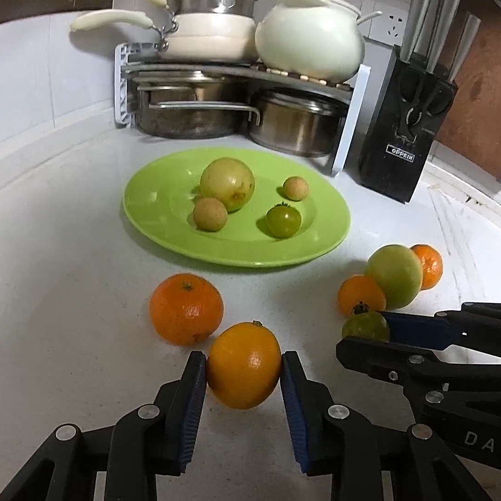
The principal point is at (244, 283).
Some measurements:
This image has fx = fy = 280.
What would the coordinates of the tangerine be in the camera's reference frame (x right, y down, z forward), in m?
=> (-0.030, 0.011, 0.145)
